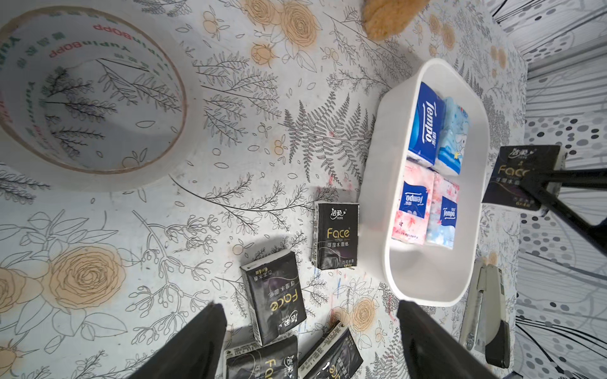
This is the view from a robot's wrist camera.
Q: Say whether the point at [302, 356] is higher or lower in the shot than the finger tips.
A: Lower
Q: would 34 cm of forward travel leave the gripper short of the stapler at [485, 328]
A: No
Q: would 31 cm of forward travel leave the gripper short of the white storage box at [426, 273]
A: No
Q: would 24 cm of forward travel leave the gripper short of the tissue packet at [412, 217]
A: No
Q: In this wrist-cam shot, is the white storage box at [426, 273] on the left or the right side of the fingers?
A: Right
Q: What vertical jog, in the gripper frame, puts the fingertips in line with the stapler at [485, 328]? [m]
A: 0.262 m down
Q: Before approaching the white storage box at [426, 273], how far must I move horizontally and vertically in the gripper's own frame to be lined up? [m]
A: 0.165 m to the right / 0.140 m down
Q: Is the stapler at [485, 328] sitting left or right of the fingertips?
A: Right
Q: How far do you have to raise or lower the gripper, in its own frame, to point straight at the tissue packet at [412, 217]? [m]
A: 0.029 m down
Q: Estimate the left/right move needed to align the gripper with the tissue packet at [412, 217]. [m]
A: 0.103 m to the right
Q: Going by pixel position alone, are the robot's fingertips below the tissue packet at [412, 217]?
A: Yes
